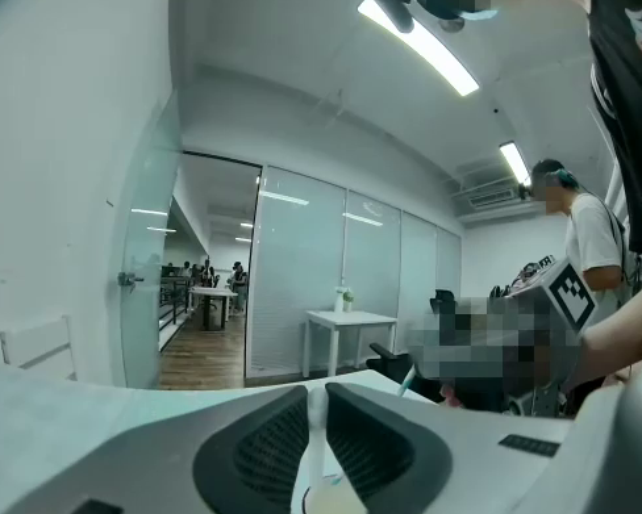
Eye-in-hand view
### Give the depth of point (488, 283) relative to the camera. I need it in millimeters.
That's 3600 mm.

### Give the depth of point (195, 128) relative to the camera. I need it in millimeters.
That's 1730 mm.

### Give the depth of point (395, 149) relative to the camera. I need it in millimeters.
That's 3155 mm.

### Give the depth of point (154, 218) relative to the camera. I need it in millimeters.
That's 1273 mm.

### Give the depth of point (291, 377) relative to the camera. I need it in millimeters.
That's 1843 mm.

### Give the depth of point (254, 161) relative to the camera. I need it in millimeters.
That's 2016 mm.

